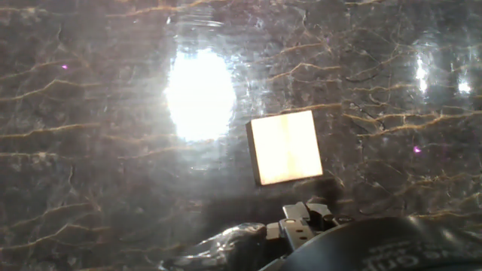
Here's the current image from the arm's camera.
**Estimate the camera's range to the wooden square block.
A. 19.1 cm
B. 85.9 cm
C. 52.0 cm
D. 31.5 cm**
D.

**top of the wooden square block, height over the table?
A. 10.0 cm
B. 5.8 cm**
B.

